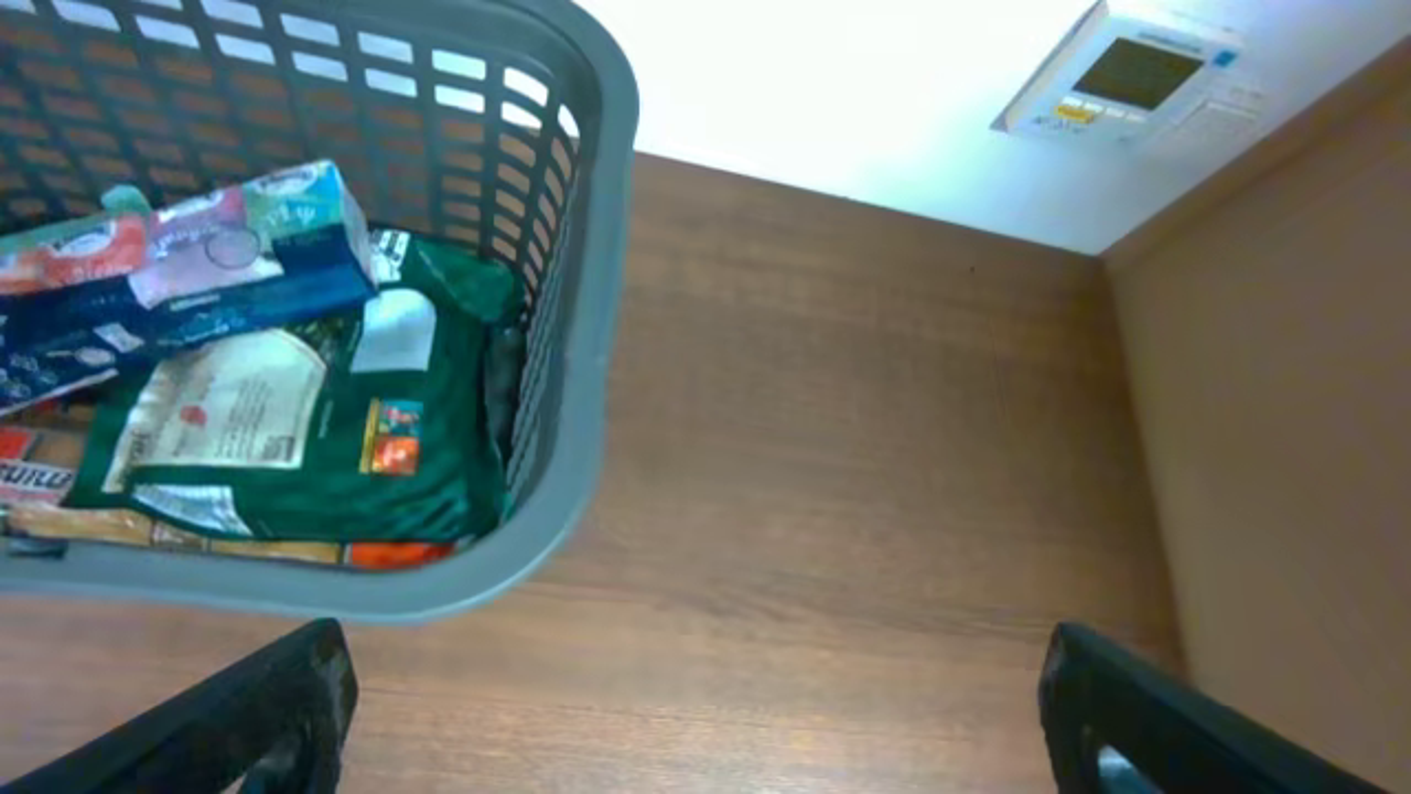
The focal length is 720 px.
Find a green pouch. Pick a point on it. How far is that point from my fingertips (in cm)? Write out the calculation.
Where the fingertips would meet: pixel (697, 658), depth ≈ 9.5 cm
Green pouch: pixel (300, 433), depth ≈ 38.9 cm
Forward = object depth − fingertip depth = 38.9 − 9.5 = 29.4 cm
Right of the fingertips ≈ -21.8 cm
Down from the fingertips ≈ -1.4 cm
Distance = √(forward² + right² + down²) = √(29.4² + (-21.8)² + (-1.4)²) = 36.6 cm
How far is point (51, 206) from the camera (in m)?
0.475
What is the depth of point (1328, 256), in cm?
57.4
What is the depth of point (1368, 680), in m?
0.504
